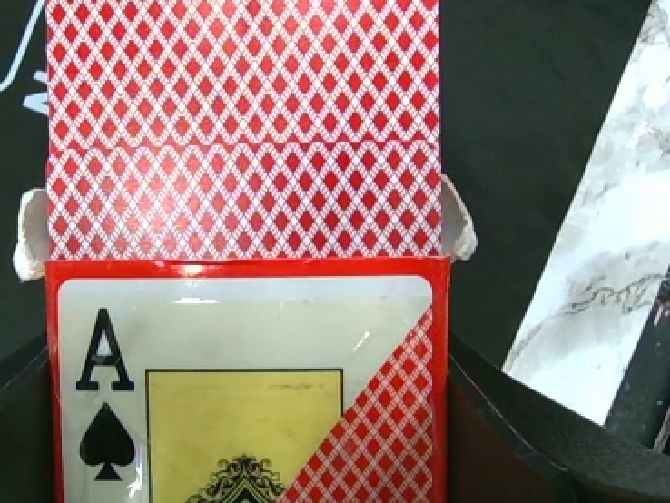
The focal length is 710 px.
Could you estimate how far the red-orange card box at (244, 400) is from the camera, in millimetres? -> 111 millimetres
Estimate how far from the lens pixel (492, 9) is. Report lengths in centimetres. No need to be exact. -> 31 centimetres
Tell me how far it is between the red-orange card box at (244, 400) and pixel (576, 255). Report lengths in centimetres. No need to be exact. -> 23 centimetres
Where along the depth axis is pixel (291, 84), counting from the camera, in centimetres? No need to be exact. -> 11 centimetres
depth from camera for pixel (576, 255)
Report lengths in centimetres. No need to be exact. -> 31 centimetres
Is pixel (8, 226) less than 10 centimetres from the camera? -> No
